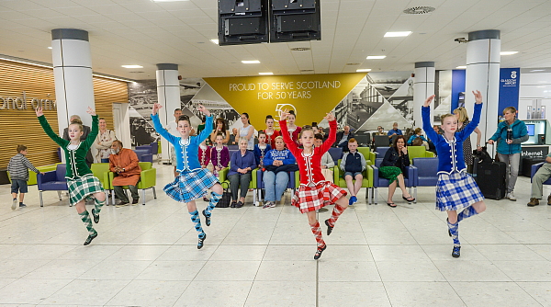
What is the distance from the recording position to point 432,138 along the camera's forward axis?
170 inches

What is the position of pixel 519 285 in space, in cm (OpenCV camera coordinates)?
(234, 127, 356)

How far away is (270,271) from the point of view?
4.04 meters

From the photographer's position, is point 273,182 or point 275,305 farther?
point 273,182

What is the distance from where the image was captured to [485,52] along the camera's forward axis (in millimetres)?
8758

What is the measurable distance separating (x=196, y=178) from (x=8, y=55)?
31.7 feet

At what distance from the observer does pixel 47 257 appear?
468 centimetres

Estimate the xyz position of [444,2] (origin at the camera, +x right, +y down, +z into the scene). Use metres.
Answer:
(2.99, -2.66, 6.54)

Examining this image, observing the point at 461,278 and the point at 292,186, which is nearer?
the point at 461,278

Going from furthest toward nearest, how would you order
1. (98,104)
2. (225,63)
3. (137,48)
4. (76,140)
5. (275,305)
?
(98,104)
(225,63)
(137,48)
(76,140)
(275,305)

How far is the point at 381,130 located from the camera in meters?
16.8

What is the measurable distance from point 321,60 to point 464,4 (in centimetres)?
727

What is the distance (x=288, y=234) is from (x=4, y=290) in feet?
11.0

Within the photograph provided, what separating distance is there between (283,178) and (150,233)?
2632mm

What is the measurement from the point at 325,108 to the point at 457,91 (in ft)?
21.2

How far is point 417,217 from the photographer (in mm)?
6211

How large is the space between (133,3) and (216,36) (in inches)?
119

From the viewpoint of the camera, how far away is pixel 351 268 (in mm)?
4074

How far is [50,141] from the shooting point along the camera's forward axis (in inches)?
536

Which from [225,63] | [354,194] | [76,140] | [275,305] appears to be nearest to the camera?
[275,305]

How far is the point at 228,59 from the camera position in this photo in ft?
42.4

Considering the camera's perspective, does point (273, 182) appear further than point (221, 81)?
No

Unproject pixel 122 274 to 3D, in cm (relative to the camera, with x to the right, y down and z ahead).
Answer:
(-168, 133, 408)
